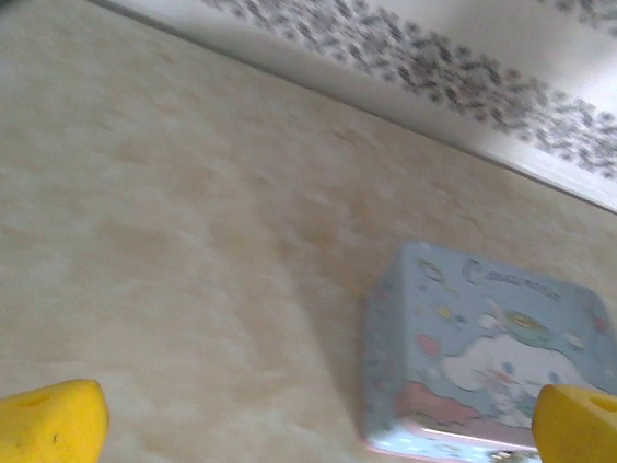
Prompt: whats closer to the camera the point at 4,227 or the point at 350,134
Response: The point at 4,227

Prompt: Out of the point at 165,81 and the point at 138,171, which one is the farther away?
Response: The point at 165,81

Prompt: please estimate depth for the point at 251,81
Response: 48.1 cm

Prompt: What's the distance to the point at 94,247 from the camera position?
Response: 30.9 cm

